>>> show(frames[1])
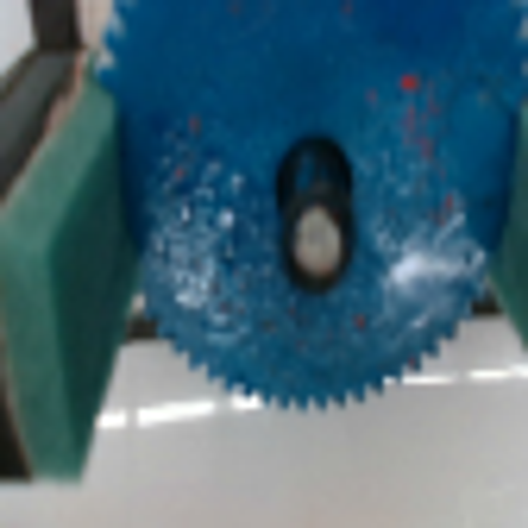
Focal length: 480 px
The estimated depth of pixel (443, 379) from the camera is 450 millimetres.
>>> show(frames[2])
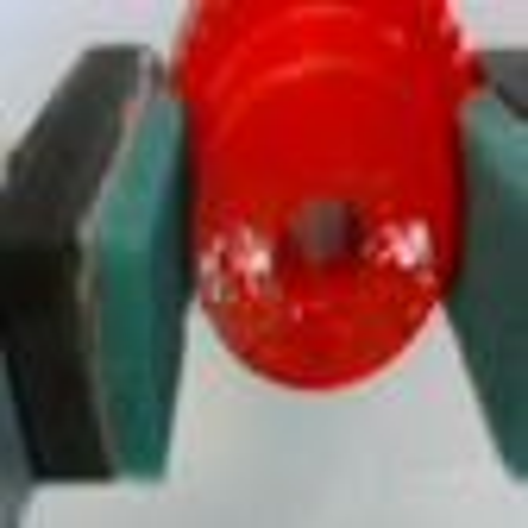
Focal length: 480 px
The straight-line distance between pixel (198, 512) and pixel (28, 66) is 396 millimetres.
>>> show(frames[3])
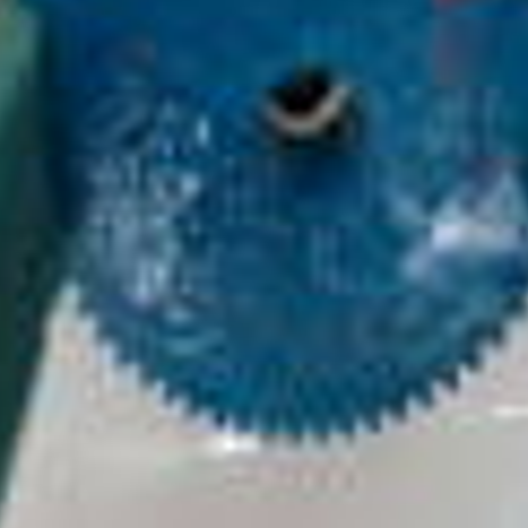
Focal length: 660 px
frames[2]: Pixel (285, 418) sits 366 millimetres from the camera.
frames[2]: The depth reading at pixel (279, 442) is 374 millimetres.
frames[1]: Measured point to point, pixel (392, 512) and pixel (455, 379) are 157 millimetres apart.
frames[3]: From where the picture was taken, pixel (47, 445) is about 405 millimetres away.
